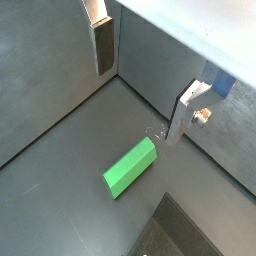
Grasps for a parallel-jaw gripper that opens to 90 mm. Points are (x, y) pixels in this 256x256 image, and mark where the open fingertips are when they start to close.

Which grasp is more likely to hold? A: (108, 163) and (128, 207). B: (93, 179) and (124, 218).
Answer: A

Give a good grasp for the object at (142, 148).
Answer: [[111, 161], [155, 176]]

